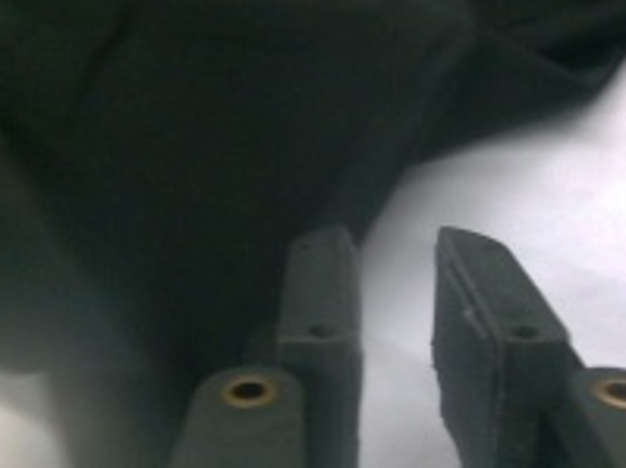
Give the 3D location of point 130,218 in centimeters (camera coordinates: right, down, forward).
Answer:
(-3.6, -0.3, 13.8)

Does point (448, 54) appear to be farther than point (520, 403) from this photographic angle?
Yes

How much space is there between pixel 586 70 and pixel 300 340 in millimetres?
122

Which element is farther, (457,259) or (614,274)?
(614,274)

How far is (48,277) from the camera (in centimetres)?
13.0

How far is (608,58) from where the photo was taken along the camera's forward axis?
0.16 meters

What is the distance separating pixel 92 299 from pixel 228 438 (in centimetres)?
7.5

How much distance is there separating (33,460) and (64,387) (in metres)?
0.01

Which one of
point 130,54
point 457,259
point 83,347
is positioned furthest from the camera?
point 130,54

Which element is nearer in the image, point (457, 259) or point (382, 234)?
point (457, 259)

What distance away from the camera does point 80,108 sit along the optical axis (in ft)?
0.51

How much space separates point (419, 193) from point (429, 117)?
16 millimetres

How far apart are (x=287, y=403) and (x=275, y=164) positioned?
0.268ft

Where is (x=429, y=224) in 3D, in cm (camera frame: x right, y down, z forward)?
(2.4, -0.2, 14.1)

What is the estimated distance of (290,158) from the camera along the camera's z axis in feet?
0.46

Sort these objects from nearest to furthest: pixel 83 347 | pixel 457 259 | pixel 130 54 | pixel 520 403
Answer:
pixel 520 403 < pixel 457 259 < pixel 83 347 < pixel 130 54

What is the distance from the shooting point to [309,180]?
0.14m

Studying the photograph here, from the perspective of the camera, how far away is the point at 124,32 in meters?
0.16

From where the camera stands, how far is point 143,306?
12.9cm

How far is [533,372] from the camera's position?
7.3cm

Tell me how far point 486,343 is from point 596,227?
0.08 meters

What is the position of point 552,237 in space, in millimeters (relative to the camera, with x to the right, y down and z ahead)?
(51, 1, 143)

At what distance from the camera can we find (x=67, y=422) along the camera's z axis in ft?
0.40
